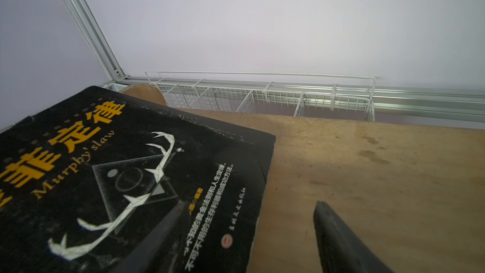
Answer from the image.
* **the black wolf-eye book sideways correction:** 79 millimeters to the left
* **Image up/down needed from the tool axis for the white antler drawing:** down
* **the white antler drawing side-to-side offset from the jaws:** 92 millimeters to the left
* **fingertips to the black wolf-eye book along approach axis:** 22 millimeters
